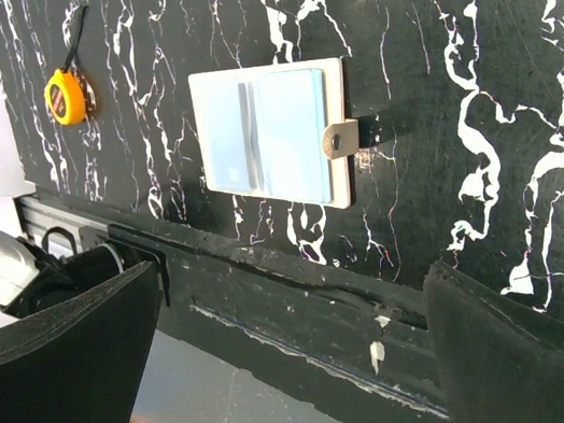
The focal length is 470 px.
Q1. If I'm looking through this camera, how far away is the orange tape measure @ column 64, row 96?
(a) 12.6cm (b) 26.3cm (c) 54.8cm (d) 6.1cm
A1. (c) 54.8cm

Q2. depth from camera for the holder @ column 337, row 126
(a) 28.1cm (b) 13.8cm
A2. (a) 28.1cm

Q3. Need the farther of the spot at pixel column 283, row 33 and the spot at pixel column 108, row 273 from the camera.
(a) the spot at pixel column 108, row 273 (b) the spot at pixel column 283, row 33
A3. (a) the spot at pixel column 108, row 273

Q4. Which of the spot at pixel column 385, row 99 or the pale blue cards @ column 269, row 131 is the shorter distance from the camera?
(a) the spot at pixel column 385, row 99 (b) the pale blue cards @ column 269, row 131
A4. (a) the spot at pixel column 385, row 99

Q5. The spot at pixel column 390, row 312 — depth?
(a) 34.6cm (b) 17.1cm
A5. (a) 34.6cm

Q6. Out of the spot at pixel column 505, row 231 and the spot at pixel column 225, row 32, which is closer in?
(a) the spot at pixel column 225, row 32 (b) the spot at pixel column 505, row 231
A6. (b) the spot at pixel column 505, row 231

Q7. Distance of the spot at pixel column 320, row 248 from the lens?
(a) 37.2cm (b) 19.3cm
A7. (a) 37.2cm

Q8. What is the Euclidean distance between the orange tape measure @ column 64, row 96 and the spot at pixel column 505, row 231?
(a) 23.9cm (b) 49.7cm
A8. (b) 49.7cm

